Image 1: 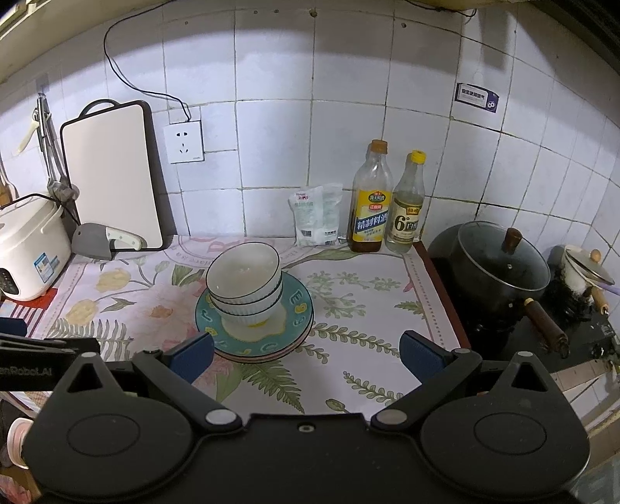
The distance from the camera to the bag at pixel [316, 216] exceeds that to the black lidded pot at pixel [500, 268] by 14.7 cm.
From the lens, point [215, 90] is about 48.7 cm away.
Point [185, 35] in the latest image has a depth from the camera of 39.6 cm.
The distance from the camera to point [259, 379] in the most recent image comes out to 43.2 cm.
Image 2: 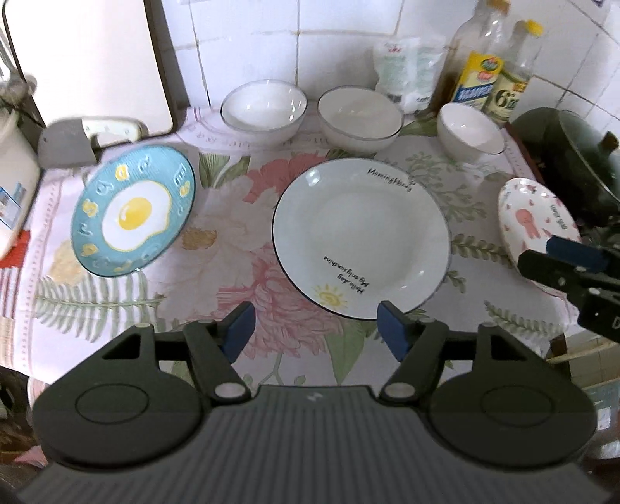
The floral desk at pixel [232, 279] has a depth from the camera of 31.8 cm.
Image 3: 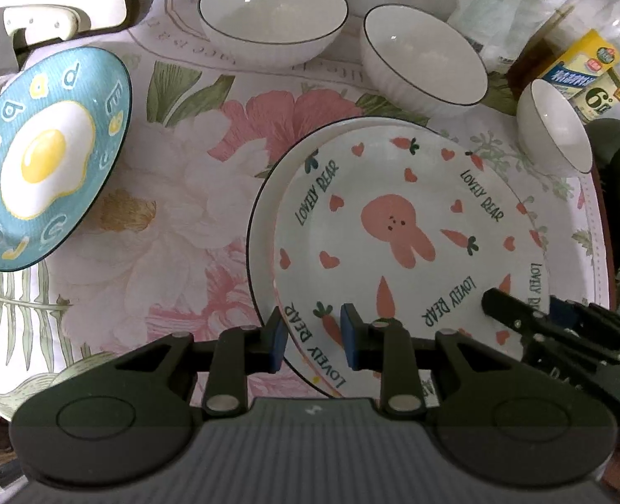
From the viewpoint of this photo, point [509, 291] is 18.8 cm away.
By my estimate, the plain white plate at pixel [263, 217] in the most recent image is 16.5 cm from the camera.
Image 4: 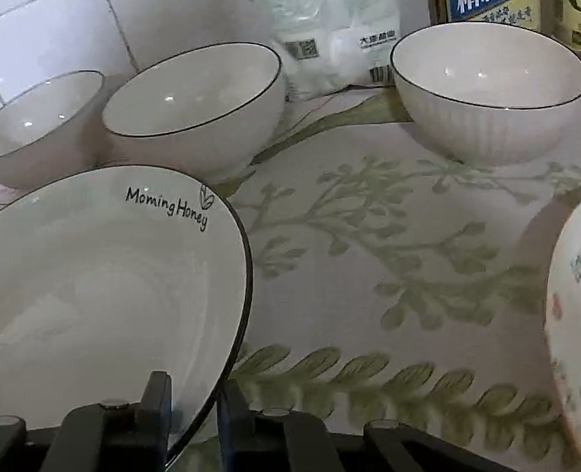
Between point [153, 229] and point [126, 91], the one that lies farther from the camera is point [126, 91].
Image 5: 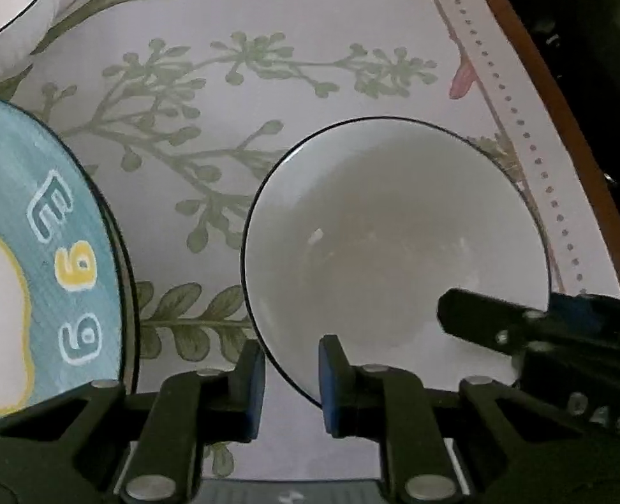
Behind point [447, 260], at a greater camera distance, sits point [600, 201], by 8.6 cm.
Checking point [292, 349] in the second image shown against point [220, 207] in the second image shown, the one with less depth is point [292, 349] in the second image shown.
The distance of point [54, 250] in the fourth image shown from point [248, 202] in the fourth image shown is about 13.7 cm.
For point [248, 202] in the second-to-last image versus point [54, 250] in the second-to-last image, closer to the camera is point [54, 250] in the second-to-last image.
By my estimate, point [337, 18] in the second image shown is 33.6 cm from the camera.
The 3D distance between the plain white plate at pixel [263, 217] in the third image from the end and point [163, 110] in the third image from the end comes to 14.4 cm.
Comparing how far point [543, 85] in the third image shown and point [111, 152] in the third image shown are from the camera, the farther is point [543, 85] in the third image shown.
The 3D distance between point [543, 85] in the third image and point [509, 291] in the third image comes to 26.3 cm.
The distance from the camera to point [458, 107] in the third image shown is 19.8 cm.
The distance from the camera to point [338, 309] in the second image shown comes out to 27.7 cm.
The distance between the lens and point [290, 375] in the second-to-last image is 23.2 cm.
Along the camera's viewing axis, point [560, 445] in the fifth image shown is 6.6 cm out.
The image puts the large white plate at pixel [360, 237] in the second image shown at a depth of 32.6 cm.
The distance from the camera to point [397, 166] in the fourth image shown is 32.2 cm.
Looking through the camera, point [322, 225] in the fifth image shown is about 19.2 cm away.
